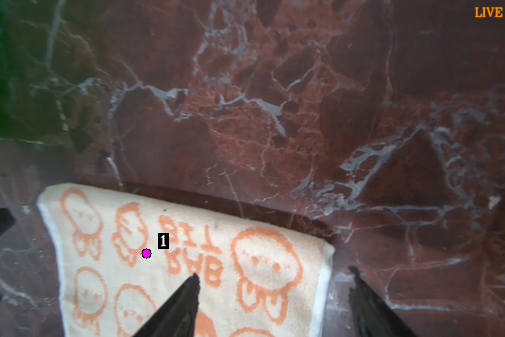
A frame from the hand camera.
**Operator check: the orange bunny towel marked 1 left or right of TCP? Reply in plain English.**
Left.

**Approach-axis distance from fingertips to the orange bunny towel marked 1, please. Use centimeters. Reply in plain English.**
6.3 cm forward.

